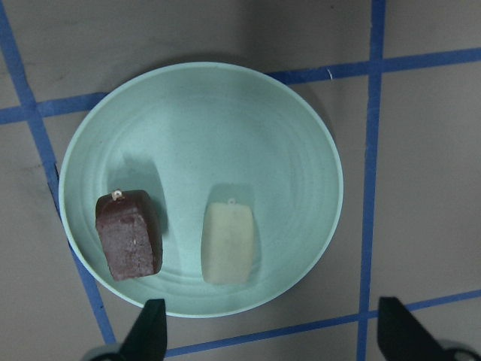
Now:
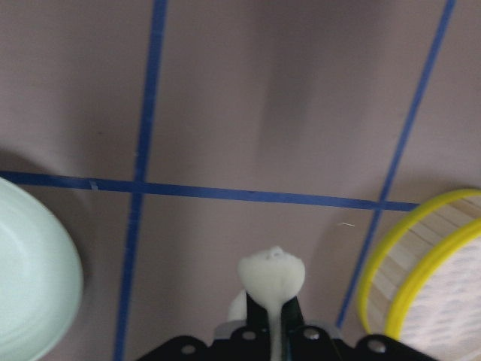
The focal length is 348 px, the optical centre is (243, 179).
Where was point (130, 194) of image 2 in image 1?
[368, 77]
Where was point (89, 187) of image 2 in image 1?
[328, 77]
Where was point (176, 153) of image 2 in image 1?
[415, 12]
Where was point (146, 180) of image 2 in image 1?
[384, 56]
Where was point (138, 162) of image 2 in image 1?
[375, 35]
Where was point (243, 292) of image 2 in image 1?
on the gripper
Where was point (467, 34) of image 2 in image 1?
out of view
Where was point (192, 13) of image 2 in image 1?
out of view
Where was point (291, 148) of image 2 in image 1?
out of view
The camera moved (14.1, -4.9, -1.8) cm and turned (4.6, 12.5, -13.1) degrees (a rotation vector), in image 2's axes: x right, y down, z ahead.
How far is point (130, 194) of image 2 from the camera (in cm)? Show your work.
In image 1: (368, 77)
Lens distortion: small
Corrected for the turn = (368, 77) rotated by (-4.6, -12.5, 13.1) degrees = (302, 132)
Disparity in x = 302 - 130 = 172 px
Pixels from centre = 302 - 243 = 59 px
Depth = (focal length * move right - pixels from centre * move ahead) / disparity = (348 * 14.1 - 59 * (-1.8)) / 172 = (4906.8 - (-106.2)) / 172 = 5013 / 172 = 29.1 cm
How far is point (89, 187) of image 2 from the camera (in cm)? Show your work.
In image 1: (328, 77)
Lens distortion: small
Corrected for the turn = (328, 77) rotated by (-4.6, -12.5, 13.1) degrees = (267, 122)
Disparity in x = 267 - 89 = 178 px
Pixels from centre = 267 - 243 = 24 px
Depth = (focal length * move right - pixels from centre * move ahead) / disparity = (348 * 14.1 - 24 * (-1.8)) / 178 = (4906.8 - (-43.2)) / 178 = 4950 / 178 = 27.8 cm
